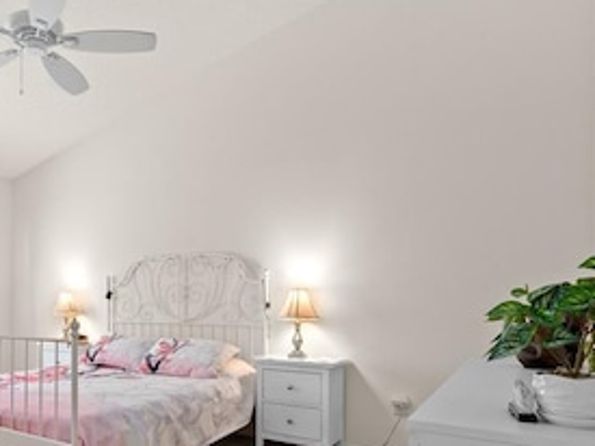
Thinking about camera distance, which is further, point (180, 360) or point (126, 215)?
point (126, 215)

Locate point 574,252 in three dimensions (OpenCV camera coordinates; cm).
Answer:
(145, 20, 370)

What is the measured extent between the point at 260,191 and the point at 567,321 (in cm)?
305

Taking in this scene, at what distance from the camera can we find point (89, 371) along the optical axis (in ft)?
12.4

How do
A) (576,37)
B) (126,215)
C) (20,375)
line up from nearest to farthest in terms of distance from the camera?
(20,375) → (576,37) → (126,215)

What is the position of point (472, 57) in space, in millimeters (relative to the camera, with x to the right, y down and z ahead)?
(961, -951, 4012)

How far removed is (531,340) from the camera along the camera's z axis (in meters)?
1.49

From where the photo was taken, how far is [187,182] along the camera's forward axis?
15.0 feet

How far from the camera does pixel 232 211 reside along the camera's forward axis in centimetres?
441

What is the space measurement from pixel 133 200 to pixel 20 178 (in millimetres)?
1458

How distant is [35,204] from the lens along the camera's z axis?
5.18 m

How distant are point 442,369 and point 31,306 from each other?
364 centimetres

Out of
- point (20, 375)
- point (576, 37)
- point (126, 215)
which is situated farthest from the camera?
point (126, 215)

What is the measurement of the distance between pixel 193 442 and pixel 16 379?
45.6 inches

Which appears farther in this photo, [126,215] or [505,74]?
[126,215]

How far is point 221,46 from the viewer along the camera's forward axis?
4.40m

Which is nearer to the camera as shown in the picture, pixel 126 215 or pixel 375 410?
pixel 375 410

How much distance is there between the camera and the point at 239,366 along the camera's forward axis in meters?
3.92

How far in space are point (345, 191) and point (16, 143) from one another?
111 inches

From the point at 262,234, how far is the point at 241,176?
1.58 feet

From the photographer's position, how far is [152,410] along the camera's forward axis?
9.01 feet

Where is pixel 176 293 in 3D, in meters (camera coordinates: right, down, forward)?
(-0.98, 0.56, 4.49)

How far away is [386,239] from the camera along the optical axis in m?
4.00
